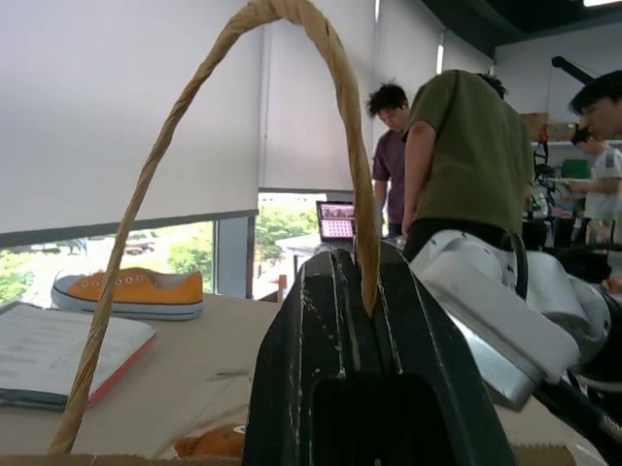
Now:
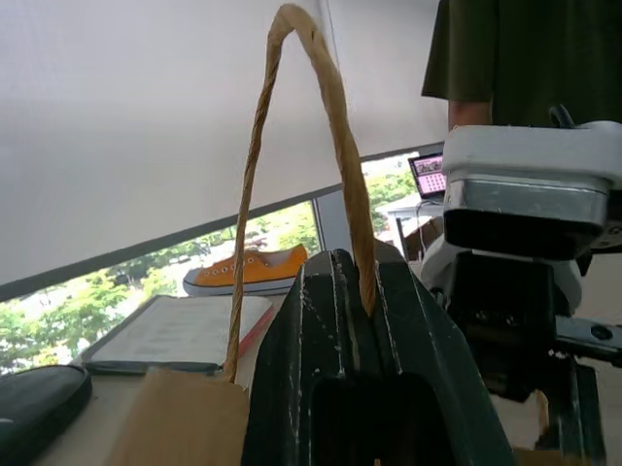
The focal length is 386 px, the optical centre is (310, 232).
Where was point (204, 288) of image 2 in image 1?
[80, 301]
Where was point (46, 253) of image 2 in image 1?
out of view
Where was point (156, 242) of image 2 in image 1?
[28, 236]
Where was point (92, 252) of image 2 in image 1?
out of view
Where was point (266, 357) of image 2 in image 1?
on the gripper
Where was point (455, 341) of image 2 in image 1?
on the gripper
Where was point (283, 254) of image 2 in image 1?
[176, 277]
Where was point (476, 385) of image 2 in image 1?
on the gripper
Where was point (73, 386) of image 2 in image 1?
out of view
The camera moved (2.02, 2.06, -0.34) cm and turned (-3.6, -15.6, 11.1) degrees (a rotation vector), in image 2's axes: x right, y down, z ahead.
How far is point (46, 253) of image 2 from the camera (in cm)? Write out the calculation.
In image 1: out of view, so can't triangulate
Estimated depth ≈ 64.6 cm
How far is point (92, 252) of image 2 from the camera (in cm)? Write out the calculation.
In image 1: out of view, so can't triangulate
Estimated depth ≈ 71.2 cm
